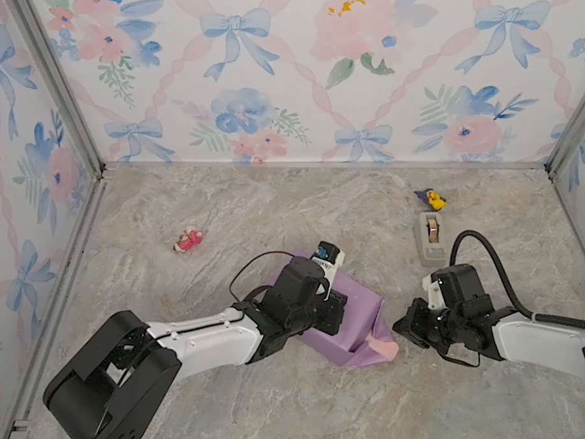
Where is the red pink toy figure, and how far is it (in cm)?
(192, 237), 106.6 cm
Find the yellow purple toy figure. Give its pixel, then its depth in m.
(436, 202), 1.145 m
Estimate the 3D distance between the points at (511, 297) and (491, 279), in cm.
36.9
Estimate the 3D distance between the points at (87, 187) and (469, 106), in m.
0.992
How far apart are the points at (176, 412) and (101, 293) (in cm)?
31.2
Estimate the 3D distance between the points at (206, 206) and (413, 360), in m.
0.590
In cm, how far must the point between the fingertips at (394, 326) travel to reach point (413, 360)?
7.2
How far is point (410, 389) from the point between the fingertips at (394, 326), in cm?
12.0
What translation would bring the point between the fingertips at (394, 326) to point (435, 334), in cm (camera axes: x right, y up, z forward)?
4.6, 1.4, -12.1
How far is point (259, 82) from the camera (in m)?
1.097
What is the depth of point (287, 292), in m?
0.701
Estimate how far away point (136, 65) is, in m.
1.062
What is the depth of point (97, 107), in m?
1.147
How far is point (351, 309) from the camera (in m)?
0.903
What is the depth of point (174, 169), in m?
1.246
